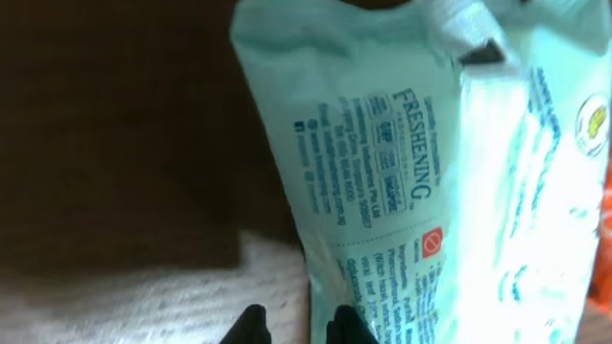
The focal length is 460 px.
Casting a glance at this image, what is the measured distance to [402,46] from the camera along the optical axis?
94 mm

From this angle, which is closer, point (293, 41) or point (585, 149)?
point (293, 41)

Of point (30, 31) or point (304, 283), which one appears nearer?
point (30, 31)

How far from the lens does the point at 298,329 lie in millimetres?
118

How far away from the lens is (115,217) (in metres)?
0.096

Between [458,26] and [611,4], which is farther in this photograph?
[611,4]

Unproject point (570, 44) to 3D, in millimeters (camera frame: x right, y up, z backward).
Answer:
(61, 29, -106)

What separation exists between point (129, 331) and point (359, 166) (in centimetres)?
6.4

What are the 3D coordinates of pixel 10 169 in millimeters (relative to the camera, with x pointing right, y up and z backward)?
(-58, 1, -87)

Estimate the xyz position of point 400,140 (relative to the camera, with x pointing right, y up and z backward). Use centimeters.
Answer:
(1.9, 0.6, -9.5)

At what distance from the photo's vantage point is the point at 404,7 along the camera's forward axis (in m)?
0.101

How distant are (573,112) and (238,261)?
87 mm

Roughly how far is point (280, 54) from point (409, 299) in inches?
2.45

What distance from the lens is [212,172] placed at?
0.328 feet

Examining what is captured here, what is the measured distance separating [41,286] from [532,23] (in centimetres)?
12.3

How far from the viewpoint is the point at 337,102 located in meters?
0.090

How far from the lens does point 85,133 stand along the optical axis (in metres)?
0.090

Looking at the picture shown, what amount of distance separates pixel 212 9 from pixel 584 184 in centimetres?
10.0

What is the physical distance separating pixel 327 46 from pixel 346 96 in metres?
0.011

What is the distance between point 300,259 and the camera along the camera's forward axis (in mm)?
113

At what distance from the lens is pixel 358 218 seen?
98mm
